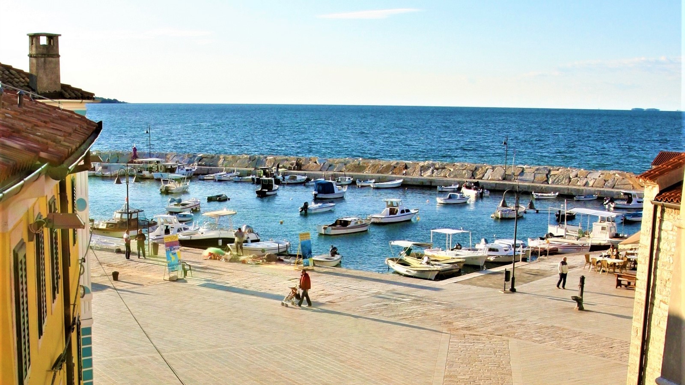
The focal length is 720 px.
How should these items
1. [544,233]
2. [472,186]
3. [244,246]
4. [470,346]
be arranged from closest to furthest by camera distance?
1. [470,346]
2. [244,246]
3. [544,233]
4. [472,186]

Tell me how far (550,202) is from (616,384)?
48.6 meters

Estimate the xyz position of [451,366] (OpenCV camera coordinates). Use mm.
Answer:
(2631, 4196, 17203)

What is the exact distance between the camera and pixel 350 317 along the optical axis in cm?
2144

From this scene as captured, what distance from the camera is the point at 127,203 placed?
137 feet

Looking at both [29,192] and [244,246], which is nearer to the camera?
[29,192]

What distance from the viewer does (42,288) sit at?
8.09 m

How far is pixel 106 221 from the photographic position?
4522 centimetres

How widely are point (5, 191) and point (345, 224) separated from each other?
42366mm

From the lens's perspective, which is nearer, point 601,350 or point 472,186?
point 601,350

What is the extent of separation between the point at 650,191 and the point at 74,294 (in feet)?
35.4

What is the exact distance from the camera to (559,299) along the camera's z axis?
950 inches

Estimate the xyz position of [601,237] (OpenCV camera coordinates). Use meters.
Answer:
(14.69, 2.54, 40.53)

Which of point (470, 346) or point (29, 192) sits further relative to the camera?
point (470, 346)

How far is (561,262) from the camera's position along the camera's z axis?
2602 centimetres

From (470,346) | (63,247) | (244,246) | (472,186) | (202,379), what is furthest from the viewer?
(472,186)

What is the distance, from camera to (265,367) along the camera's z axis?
16.8 meters

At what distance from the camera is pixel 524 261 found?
37.5m

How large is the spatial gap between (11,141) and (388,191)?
213 ft

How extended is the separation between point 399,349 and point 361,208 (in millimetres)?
41012

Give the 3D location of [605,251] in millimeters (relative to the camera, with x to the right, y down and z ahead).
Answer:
(13139, 2940, 35719)

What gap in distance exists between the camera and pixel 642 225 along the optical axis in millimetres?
14164

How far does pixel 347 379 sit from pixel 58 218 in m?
10.5
